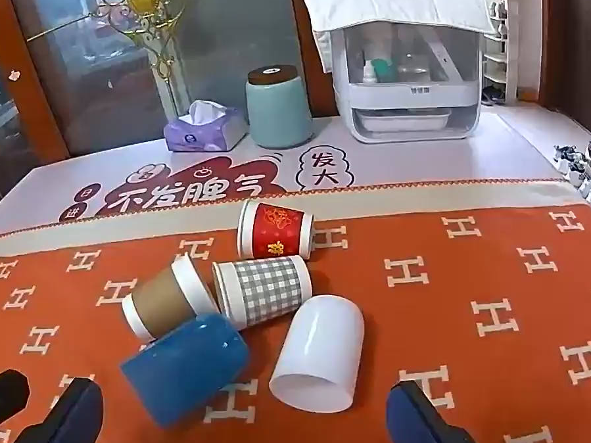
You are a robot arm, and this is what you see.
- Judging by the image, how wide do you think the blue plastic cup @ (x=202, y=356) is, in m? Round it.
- A grasp on the blue plastic cup @ (x=202, y=356) requires a jaw opening of about 0.07 meters.
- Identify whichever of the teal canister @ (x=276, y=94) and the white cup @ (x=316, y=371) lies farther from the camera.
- Of the pair the teal canister @ (x=276, y=94) and the white cup @ (x=316, y=371), the one farther out is the teal canister.
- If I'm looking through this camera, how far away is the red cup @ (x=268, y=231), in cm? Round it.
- Along the camera's viewing axis, the red cup @ (x=268, y=231) is 45 centimeters out.
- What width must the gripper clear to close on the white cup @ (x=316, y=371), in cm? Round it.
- The breadth of the white cup @ (x=316, y=371) is about 6 centimeters.
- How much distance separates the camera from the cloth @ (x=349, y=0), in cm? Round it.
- The range from the camera to the cloth @ (x=349, y=0) is 50 centimeters.
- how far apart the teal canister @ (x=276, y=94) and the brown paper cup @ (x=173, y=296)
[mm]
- Straight-line distance, the teal canister @ (x=276, y=94) to the brown paper cup @ (x=173, y=296): 438 millimeters.
